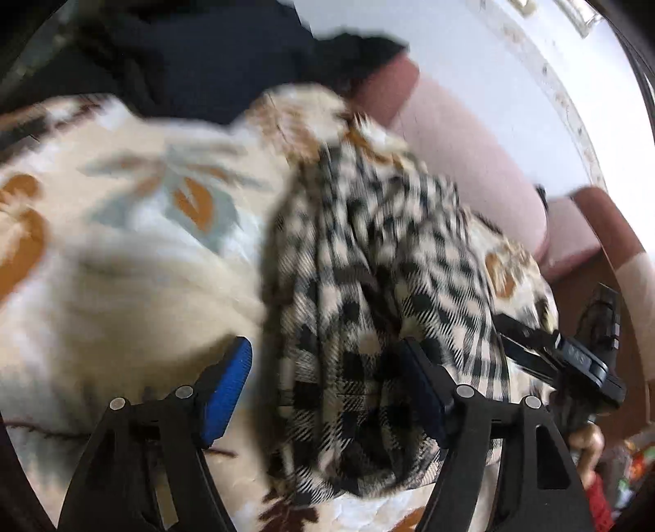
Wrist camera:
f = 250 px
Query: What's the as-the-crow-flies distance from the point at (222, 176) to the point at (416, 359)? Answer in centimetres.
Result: 19.7 centimetres
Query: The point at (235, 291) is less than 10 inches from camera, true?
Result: Yes
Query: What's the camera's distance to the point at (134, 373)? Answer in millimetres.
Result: 93 millimetres
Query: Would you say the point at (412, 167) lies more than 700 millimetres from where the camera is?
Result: No
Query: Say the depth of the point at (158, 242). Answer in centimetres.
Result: 12.5 centimetres
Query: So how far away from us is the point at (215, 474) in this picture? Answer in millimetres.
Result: 94 millimetres
